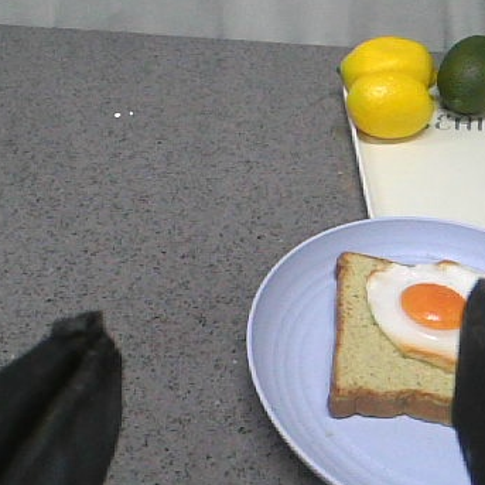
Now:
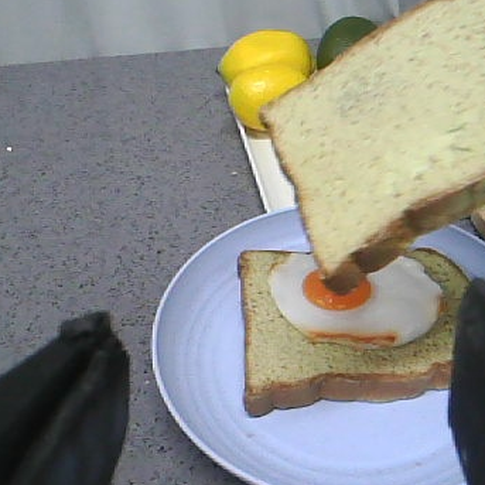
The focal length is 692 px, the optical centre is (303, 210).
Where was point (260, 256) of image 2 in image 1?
[361, 260]
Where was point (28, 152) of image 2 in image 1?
[148, 119]
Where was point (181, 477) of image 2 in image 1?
[257, 461]
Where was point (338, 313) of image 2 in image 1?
[433, 331]
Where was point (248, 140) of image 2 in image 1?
[358, 143]
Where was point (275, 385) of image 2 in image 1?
[361, 390]
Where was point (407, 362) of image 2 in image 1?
out of view
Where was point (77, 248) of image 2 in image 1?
[182, 219]
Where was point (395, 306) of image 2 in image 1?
out of view
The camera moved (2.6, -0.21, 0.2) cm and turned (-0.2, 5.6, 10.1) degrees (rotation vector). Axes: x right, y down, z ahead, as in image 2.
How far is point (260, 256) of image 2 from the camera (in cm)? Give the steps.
Same point in image 1: (361, 260)
Lens distortion: small
Corrected for the turn = (361, 260) rotated by (0.2, -5.6, -10.1) degrees = (301, 252)
Disparity in x = 301 − 260 = 41 px
Pixels from centre = 301 − 303 = -2 px
Depth = (focal length × move right − pixels from centre × move ahead) ÷ disparity = (692 × 2.6 − (-2) × 0.2) ÷ 41 = (1799.2 − (-0.4)) ÷ 41 = 1799.6 ÷ 41 = 43.9 cm
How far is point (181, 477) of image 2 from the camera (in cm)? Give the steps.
Same point in image 1: (257, 461)
Lens distortion: small
Corrected for the turn = (257, 461) rotated by (0.2, -5.6, -10.1) degrees = (234, 470)
Disparity in x = 234 − 181 = 53 px
Pixels from centre = 234 − 303 = -69 px
Depth = (focal length × move right − pixels from centre × move ahead) ÷ disparity = (692 × 2.6 − (-69) × 0.2) ÷ 53 = (1799.2 − (-13.8)) ÷ 53 = 1813 ÷ 53 = 34.2 cm
